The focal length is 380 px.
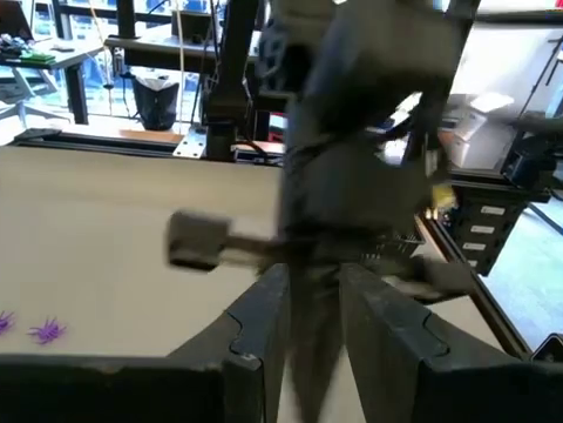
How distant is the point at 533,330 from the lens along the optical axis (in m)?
1.593

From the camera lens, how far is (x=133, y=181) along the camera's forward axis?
61.7cm

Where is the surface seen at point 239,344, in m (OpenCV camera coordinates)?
(-0.007, 0.022, 0.061)

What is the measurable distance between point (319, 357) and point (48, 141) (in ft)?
2.324

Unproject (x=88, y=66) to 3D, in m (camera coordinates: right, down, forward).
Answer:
(-1.234, -0.926, 2.375)

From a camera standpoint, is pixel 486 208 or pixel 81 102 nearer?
pixel 486 208

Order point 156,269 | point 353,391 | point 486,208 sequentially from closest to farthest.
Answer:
1. point 353,391
2. point 156,269
3. point 486,208

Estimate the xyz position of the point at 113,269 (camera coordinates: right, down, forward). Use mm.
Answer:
(-199, 69, 439)

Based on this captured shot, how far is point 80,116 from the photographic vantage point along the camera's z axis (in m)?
2.197

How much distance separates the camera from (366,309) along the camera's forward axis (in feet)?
0.262

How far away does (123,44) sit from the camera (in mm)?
1013

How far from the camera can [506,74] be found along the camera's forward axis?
2.847 metres

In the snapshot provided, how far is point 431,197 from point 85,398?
0.564ft

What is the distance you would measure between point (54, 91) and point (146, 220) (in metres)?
2.975

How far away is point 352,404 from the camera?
0.331 meters

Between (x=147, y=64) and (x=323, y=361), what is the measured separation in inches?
41.66

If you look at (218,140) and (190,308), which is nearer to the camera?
(190,308)

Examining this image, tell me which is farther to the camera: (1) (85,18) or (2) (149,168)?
(1) (85,18)

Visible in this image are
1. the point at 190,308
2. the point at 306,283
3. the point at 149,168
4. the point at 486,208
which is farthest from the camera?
the point at 486,208

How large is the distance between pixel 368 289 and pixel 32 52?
2.294 m

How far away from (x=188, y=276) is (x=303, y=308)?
278 mm

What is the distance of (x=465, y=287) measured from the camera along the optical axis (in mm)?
224

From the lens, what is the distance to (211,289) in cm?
43.2
